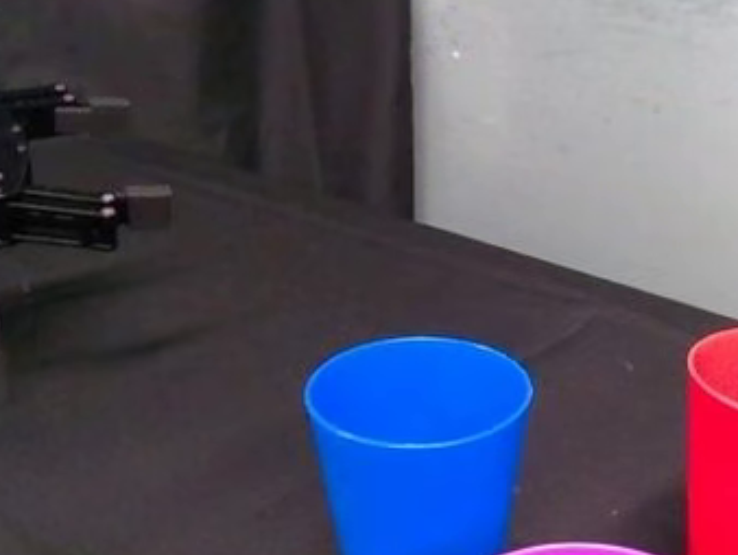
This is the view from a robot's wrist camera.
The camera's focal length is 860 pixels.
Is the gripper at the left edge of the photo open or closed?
It is open.
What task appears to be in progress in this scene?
A robot appears to be handling or arranging colored plastic cups on a cloth-covered table.
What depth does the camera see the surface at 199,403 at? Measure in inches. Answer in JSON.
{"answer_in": 15.9}
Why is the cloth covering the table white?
The cloth is black, not white.
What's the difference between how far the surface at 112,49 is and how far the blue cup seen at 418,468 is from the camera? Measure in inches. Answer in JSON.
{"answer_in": 26.4}
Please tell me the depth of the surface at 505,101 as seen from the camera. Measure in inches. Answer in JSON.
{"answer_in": 35.6}
